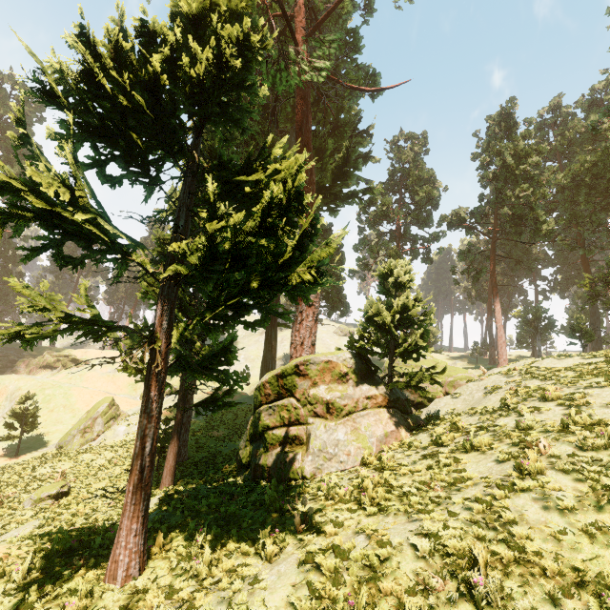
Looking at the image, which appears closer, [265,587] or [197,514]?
[265,587]

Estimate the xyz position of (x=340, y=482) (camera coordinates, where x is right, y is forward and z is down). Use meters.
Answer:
(1.19, 10.13, 5.91)

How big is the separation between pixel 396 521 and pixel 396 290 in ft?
35.0

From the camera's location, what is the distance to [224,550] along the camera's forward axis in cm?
711

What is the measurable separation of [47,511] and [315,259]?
886 inches

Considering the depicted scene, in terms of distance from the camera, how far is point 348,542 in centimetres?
585

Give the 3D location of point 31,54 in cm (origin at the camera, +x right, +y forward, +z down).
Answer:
(-524, 585, -480)

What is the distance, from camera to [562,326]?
1885 inches

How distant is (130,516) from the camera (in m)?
6.93

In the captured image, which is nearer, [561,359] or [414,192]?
[561,359]

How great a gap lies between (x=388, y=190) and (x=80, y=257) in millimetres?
48282

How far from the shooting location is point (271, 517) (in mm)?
8242

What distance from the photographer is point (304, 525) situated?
7.20 m

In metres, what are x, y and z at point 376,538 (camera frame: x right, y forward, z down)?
(1.39, 5.98, 4.59)

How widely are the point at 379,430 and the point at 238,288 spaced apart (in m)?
9.02

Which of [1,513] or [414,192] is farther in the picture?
[414,192]

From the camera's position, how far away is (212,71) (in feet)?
25.1

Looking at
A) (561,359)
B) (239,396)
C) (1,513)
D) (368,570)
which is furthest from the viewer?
(239,396)

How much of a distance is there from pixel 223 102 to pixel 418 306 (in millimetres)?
11512

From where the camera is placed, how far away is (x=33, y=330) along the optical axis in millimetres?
7805

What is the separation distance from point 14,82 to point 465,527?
85.3 metres

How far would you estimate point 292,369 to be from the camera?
1460 centimetres

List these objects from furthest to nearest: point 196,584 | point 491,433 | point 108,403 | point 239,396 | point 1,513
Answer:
point 239,396 → point 108,403 → point 1,513 → point 491,433 → point 196,584
